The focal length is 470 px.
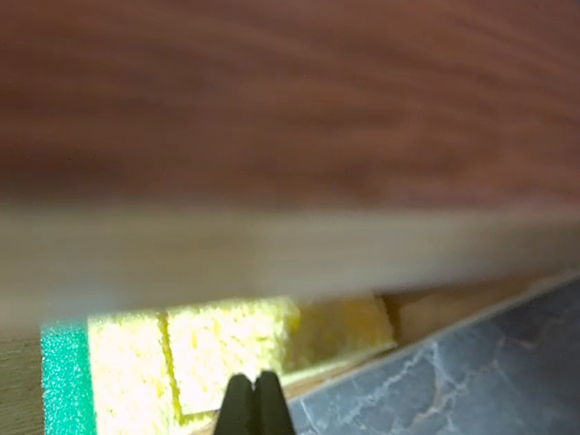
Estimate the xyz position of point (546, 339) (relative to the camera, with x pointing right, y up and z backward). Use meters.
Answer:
(0.050, -0.021, -0.104)

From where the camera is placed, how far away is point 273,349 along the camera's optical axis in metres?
0.117

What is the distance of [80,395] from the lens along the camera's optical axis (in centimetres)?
21.9

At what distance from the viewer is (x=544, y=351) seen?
4.08 inches

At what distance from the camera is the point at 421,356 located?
0.126 metres

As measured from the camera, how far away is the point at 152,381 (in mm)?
167

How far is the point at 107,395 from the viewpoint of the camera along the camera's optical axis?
0.200 m

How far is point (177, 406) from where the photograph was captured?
0.507 feet

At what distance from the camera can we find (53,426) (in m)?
0.245

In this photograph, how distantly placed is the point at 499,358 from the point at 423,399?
0.024 metres

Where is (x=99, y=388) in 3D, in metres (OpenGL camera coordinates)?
(-0.082, -0.066, -0.207)

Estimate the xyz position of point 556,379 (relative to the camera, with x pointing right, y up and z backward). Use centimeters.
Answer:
(5.1, -2.8, -10.2)

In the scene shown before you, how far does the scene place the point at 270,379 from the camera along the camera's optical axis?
0.095 m
